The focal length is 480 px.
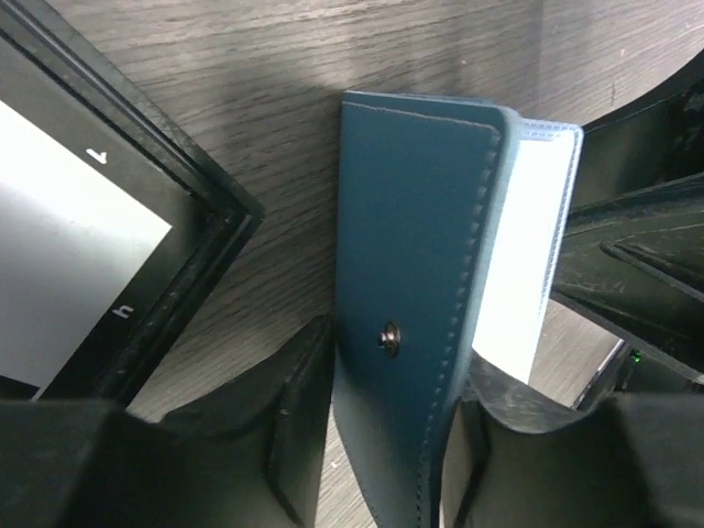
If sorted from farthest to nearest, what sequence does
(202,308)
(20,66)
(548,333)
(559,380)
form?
(559,380)
(548,333)
(202,308)
(20,66)

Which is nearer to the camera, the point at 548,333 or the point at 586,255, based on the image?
the point at 586,255

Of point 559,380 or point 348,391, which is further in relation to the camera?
point 559,380

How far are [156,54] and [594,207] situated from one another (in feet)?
0.40

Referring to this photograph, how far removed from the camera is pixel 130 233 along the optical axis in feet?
0.29

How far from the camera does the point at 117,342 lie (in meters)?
0.09

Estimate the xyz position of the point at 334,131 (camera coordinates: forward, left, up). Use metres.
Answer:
(0.142, 0.005, 0.039)

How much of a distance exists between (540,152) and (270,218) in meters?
0.07

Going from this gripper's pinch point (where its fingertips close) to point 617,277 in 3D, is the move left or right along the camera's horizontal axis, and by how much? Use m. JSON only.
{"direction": "right", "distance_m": 0.074}

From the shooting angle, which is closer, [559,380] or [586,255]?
[586,255]

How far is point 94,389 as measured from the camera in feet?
0.31

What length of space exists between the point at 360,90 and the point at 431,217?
63 mm

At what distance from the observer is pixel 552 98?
229 millimetres

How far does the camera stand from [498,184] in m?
0.07

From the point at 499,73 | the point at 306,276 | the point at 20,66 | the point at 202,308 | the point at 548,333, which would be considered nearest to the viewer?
the point at 20,66

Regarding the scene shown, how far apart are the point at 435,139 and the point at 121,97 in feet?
0.18

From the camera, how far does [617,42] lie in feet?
0.87

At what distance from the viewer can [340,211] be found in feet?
0.46

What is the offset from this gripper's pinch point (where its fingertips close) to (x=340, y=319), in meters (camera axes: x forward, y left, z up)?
(-0.001, 0.011, 0.001)

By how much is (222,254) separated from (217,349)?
0.04 metres

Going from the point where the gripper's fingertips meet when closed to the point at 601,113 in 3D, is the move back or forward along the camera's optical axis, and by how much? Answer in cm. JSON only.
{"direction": "forward", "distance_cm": 12.8}

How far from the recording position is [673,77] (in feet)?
0.57

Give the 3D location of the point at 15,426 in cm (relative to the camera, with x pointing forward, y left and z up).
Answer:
(3.5, 2.3, -1.1)

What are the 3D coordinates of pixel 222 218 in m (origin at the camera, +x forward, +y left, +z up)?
(0.101, 0.027, 0.010)

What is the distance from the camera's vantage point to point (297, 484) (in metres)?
0.09

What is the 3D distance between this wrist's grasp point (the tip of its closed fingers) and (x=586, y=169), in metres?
0.11

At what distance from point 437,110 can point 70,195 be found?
0.07m
